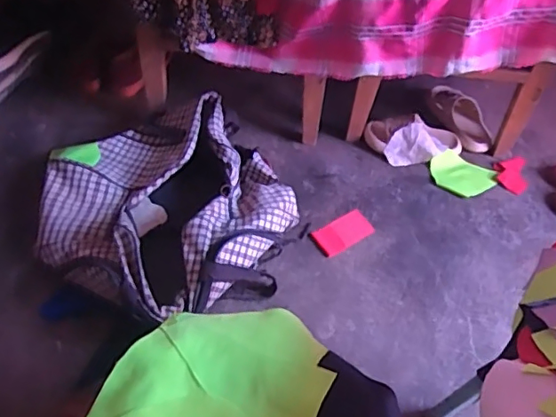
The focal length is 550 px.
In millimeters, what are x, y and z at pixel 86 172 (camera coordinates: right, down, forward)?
(-342, -64, 985)

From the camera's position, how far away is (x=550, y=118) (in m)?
1.32

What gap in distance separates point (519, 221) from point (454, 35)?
17.70 inches

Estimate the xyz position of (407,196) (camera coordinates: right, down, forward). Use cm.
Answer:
(27.0, -2.5, 113.8)

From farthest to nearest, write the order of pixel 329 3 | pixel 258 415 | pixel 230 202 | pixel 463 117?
pixel 463 117 > pixel 230 202 > pixel 329 3 > pixel 258 415

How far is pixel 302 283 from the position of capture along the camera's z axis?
984 millimetres

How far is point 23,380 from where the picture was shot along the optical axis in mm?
838

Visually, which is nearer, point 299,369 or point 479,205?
point 299,369

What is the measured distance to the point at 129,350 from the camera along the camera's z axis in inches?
23.57

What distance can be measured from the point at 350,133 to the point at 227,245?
443 mm

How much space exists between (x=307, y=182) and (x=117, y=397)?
65.3 cm

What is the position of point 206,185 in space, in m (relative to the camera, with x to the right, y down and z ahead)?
(-0.163, -0.052, 1.252)

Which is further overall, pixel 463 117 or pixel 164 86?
pixel 463 117

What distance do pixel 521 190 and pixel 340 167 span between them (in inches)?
15.56

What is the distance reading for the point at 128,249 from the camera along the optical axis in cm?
86.7

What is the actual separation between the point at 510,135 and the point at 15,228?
1.00 metres

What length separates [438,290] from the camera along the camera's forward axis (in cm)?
100.3

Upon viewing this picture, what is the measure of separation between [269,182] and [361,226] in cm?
20.2

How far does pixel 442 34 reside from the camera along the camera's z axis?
35.34 inches

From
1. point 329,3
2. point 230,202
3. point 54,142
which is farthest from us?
point 54,142

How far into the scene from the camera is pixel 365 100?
113.2cm

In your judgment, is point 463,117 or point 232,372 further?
point 463,117

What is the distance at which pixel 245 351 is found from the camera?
615 millimetres
